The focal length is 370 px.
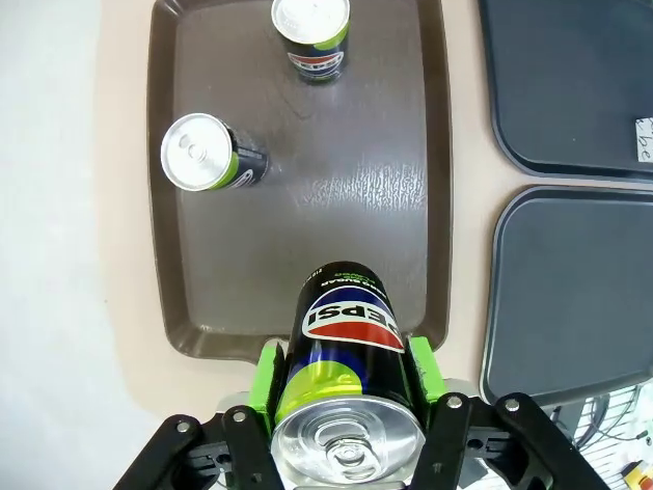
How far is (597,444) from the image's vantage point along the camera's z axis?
0.580 metres

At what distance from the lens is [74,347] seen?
1.321 ft

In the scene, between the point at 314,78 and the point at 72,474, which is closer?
the point at 314,78

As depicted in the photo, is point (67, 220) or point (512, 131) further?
point (67, 220)

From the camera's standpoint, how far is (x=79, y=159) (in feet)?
1.161

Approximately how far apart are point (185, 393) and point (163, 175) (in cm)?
25.4

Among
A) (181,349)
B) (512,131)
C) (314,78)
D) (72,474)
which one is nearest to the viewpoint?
(314,78)

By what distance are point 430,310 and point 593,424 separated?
56.9 centimetres

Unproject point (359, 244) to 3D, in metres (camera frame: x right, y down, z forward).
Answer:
(0.032, -0.001, 0.360)

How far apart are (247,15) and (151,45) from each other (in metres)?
0.099

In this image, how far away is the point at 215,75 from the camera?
13.09 inches

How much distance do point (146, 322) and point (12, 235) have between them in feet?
0.783

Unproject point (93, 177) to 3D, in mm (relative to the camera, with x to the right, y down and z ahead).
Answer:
(-258, -78, 358)

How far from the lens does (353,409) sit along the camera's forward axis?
0.313 ft

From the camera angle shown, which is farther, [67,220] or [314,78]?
[67,220]

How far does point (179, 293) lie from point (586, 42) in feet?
1.753

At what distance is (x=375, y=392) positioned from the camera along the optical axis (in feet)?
0.320

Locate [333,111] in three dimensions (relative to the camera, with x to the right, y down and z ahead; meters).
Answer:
(0.006, -0.125, 0.337)

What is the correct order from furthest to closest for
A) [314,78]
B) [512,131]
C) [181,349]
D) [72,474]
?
[72,474]
[181,349]
[512,131]
[314,78]

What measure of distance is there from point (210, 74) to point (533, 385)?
0.504 m

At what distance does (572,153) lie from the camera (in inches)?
13.21

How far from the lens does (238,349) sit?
0.373 metres

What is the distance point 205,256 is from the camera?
14.48 inches
